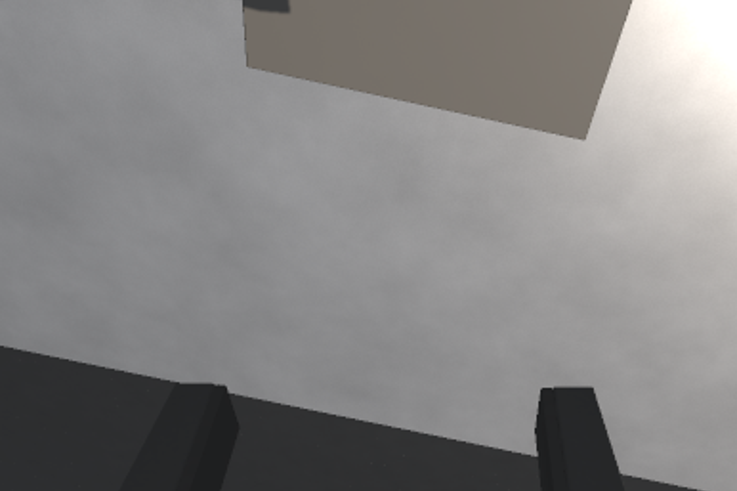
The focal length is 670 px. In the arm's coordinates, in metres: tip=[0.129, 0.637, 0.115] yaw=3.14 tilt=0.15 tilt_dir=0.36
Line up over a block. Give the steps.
Block: at (447, 42)
Spot straight below the gripper: (488, 29)
Error right in the picture ≈ -0.012 m
Error up in the picture ≈ -0.004 m
Picture right, in the arm's axes = (cos(yaw), sin(yaw)) = (cos(3.14), sin(3.14)) = (-1.000, 0.002)
Picture up, in the arm's axes = (-sin(yaw), cos(yaw)) = (-0.002, -1.000)
Move = error right × picture right + error up × picture up = -0.012 × (-1.000, 0.002) + (-0.004) × (-0.002, -1.000) = (0.012, 0.004) m
New position = tip + move = (0.129, 0.637) + (0.012, 0.004) = (0.141, 0.641) m
Length of the move = √(0.012² + 0.004²) = 0.013 m
Lined up before moving (within 0.02 m)? 0.013 < 0.02, so yes
